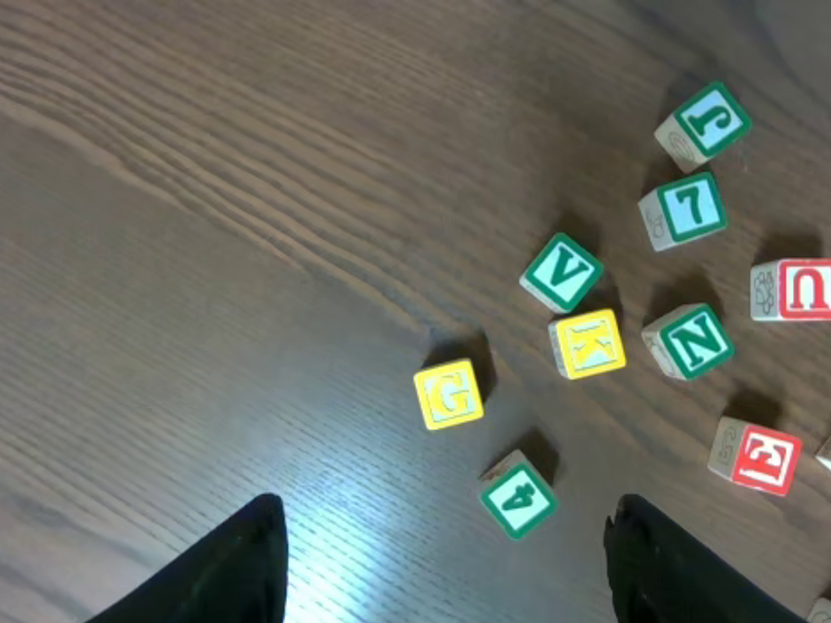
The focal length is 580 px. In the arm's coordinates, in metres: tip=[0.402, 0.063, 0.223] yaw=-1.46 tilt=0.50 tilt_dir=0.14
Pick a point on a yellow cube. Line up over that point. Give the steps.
Yellow cube: pixel (445, 382)
Spot straight below the gripper: (446, 406)
Gap right in the image ≈ -0.002 m
Gap up in the image ≈ 0.012 m
Image right, in the arm's axes = (cos(yaw), sin(yaw)) = (cos(-1.46), sin(-1.46)) = (0.111, -0.994)
Image up, in the arm's axes = (-sin(yaw), cos(yaw)) = (0.994, 0.111)
Move = gap right × image right + gap up × image up = -0.002 × (0.111, -0.994) + 0.012 × (0.994, 0.111) = (0.012, 0.003) m
Target = tip + move = (0.402, 0.063) + (0.012, 0.003) = (0.414, 0.066) m
Distance to move = √(0.012² + 0.003²) = 0.012 m
Lined up before the move (within 0.02 m)? 0.012 < 0.02, so yes
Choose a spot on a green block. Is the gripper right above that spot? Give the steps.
Green block: pixel (565, 271)
Spot straight below the gripper: (446, 406)
Gap right in the image ≈ 0.059 m
Gap up in the image ≈ 0.069 m
Image right, in the arm's axes = (cos(yaw), sin(yaw)) = (cos(-1.46), sin(-1.46)) = (0.111, -0.994)
Image up, in the arm's axes = (-sin(yaw), cos(yaw)) = (0.994, 0.111)
Move = gap right × image right + gap up × image up = 0.059 × (0.111, -0.994) + 0.069 × (0.994, 0.111) = (0.075, -0.051) m
Target = tip + move = (0.402, 0.063) + (0.075, -0.051) = (0.477, 0.012) m
Distance to move = √(0.075² + (-0.051)²) = 0.091 m
Lined up (within 0.02 m)? 0.091 ≥ 0.02, so no
